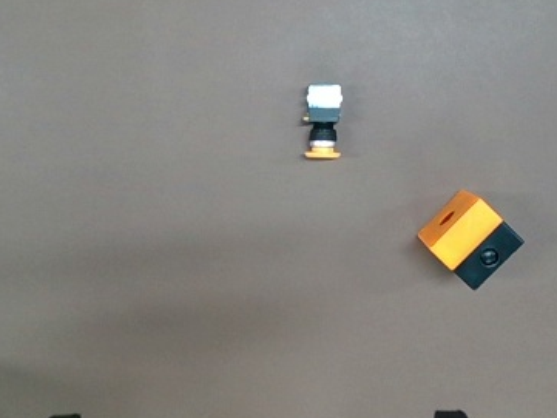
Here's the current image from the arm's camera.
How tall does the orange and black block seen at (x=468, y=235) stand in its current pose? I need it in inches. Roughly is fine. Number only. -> 3
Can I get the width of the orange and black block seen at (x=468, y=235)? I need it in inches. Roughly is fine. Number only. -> 3
